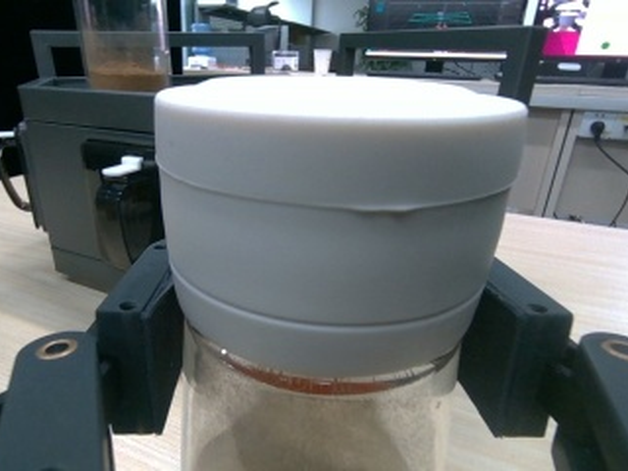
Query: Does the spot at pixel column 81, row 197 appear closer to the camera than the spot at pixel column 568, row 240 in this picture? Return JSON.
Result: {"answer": true}
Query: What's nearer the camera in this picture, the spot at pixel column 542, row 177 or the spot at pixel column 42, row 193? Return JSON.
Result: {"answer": "spot at pixel column 42, row 193"}
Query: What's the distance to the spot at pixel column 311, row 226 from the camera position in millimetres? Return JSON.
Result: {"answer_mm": 46}
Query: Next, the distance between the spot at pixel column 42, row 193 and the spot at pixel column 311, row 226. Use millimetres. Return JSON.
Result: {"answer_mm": 322}
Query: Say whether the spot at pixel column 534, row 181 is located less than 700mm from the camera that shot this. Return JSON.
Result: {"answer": false}
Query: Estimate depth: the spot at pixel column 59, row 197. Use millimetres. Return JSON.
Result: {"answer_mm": 289}
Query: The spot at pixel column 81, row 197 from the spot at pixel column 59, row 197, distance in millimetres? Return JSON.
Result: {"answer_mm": 23}
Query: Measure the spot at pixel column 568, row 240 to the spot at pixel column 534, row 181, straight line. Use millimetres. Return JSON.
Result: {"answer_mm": 1291}
